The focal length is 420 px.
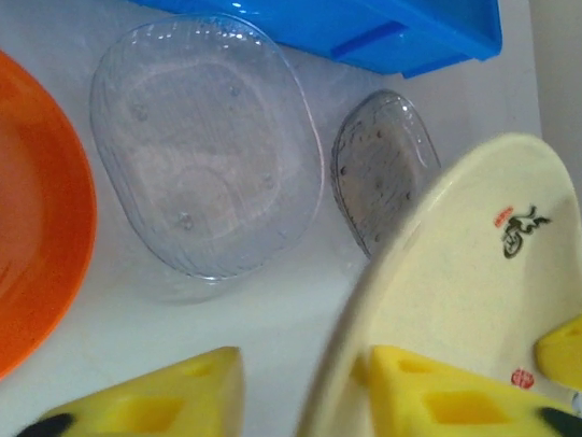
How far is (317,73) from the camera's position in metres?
0.318

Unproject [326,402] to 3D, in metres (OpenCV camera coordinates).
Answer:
(0.007, 0.034, 0.078)

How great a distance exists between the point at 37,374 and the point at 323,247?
18.8 centimetres

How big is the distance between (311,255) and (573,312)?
169mm

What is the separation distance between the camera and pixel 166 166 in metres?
0.230

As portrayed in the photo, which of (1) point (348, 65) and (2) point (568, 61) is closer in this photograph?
(1) point (348, 65)

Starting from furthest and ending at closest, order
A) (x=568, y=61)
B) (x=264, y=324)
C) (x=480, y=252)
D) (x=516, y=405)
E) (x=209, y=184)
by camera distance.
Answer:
(x=568, y=61), (x=264, y=324), (x=209, y=184), (x=480, y=252), (x=516, y=405)

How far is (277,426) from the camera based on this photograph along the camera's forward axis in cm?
26.9

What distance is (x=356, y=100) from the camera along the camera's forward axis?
34.9cm

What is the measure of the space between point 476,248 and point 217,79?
0.190 m

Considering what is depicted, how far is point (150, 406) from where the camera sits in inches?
2.86

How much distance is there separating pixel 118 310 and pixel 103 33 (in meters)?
0.138

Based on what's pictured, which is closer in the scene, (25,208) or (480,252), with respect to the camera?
(480,252)

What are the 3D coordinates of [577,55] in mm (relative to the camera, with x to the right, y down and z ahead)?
(474, -270, 682)

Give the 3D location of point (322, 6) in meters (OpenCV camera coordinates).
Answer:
(0.018, -0.119, 0.235)

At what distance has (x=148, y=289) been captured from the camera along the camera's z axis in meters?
0.219

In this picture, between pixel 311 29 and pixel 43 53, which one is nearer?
pixel 43 53

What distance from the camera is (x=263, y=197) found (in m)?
0.274

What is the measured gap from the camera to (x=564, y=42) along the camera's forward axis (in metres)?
0.695

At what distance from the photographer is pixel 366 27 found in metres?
0.266

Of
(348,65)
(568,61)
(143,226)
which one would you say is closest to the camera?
(143,226)

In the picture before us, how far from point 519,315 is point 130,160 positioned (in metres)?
0.188

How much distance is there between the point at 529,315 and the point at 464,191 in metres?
0.075
